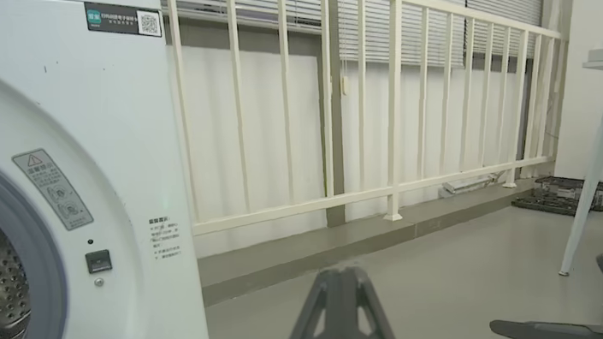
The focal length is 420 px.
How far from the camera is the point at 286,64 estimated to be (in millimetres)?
1342

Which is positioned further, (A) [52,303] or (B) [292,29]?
(B) [292,29]

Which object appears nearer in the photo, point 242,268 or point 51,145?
point 51,145

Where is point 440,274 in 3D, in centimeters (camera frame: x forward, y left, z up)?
(138.5, -47.5, -36.2)

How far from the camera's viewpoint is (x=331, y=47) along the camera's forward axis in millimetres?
1466

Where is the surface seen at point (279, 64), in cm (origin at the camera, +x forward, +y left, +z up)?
(147.2, 7.1, 34.8)

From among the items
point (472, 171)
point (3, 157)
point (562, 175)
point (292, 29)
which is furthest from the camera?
point (562, 175)

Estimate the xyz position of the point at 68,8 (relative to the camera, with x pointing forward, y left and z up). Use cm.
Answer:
(38.9, 19.5, 13.5)

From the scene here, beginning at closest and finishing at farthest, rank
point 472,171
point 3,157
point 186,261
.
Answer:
point 3,157, point 186,261, point 472,171

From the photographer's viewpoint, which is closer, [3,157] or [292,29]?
[3,157]

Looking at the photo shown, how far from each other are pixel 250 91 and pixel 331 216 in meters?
0.650

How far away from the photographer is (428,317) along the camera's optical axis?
44.12 inches

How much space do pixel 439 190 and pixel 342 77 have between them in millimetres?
811

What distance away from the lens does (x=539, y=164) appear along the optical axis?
2344mm

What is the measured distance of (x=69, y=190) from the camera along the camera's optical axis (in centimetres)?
40.9

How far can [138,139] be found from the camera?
425 millimetres

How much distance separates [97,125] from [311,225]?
1.403 metres

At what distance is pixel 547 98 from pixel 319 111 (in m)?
1.548

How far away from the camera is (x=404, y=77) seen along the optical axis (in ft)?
5.462

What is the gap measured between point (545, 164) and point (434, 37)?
1.254 m

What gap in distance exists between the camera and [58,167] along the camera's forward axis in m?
0.401

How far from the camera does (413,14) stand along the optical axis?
163.3 centimetres

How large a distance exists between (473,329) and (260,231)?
86.6 cm
